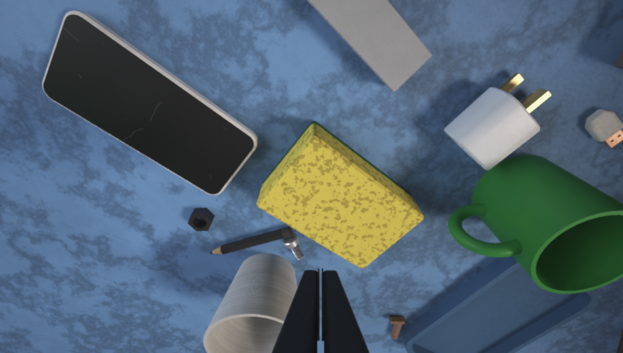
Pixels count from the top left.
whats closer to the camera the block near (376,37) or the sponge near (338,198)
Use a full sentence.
For the block near (376,37) versus the sponge near (338,198), closer to the camera is the block.
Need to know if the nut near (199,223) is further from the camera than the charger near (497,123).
Yes.
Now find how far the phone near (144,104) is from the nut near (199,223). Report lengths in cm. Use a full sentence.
The estimated distance from the phone near (144,104) to the nut near (199,223) is 11.3 centimetres.
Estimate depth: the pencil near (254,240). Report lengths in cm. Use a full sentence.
The depth of the pencil near (254,240) is 26.7 centimetres.
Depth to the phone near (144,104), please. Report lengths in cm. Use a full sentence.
The estimated depth of the phone near (144,104) from the camera is 20.4 centimetres.
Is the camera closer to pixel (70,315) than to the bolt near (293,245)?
No.
